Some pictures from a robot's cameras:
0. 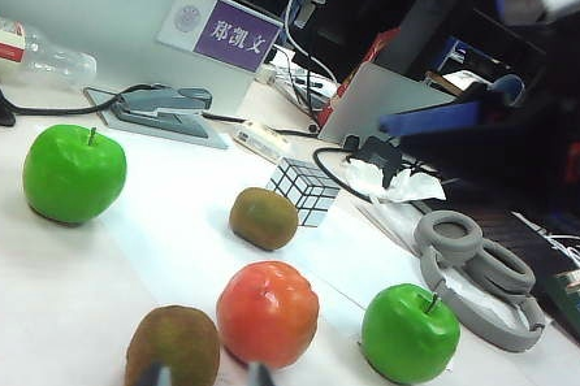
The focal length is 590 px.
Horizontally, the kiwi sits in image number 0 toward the left.
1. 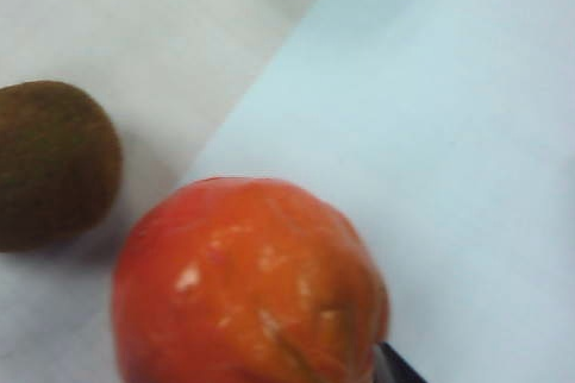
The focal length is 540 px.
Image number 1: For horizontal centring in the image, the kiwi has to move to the right.
